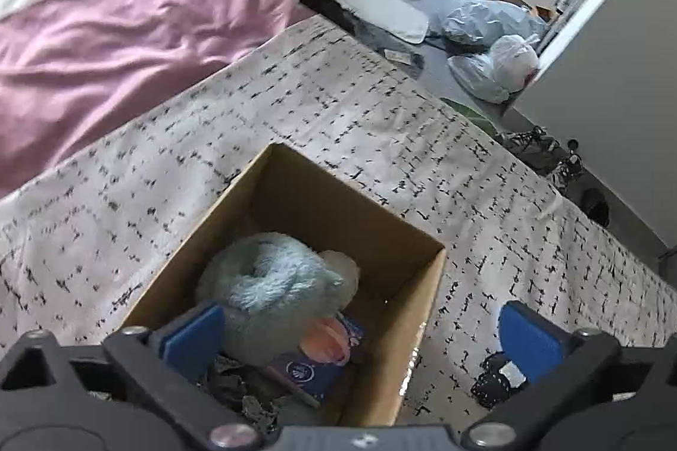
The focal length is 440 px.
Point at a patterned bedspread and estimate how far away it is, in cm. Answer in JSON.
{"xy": [69, 249], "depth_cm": 28.2}
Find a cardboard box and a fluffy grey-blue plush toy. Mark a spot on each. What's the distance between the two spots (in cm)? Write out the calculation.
Cardboard box: pixel (281, 193), depth ≈ 33.4 cm
Fluffy grey-blue plush toy: pixel (271, 287), depth ≈ 25.1 cm
Difference in the image plane ≈ 5.7 cm
Depth difference = 33.4 − 25.1 = 8.3 cm
Straight-line distance = √(difference in the image plane² + depth difference²) = √(5.7² + 8.3²) = 10.1 cm
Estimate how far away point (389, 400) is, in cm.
23.7
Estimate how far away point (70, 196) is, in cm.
30.7
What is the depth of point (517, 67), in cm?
141.6
